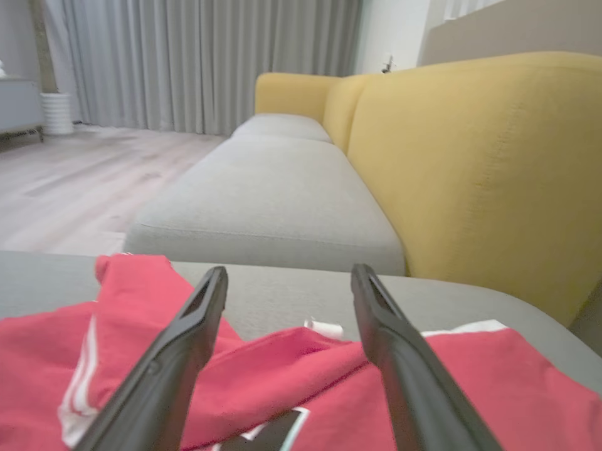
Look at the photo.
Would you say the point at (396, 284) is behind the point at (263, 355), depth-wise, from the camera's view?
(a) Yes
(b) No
(a) Yes

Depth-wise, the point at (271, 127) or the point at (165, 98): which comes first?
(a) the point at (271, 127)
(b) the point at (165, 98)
(a) the point at (271, 127)

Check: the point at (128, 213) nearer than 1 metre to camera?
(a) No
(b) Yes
(a) No

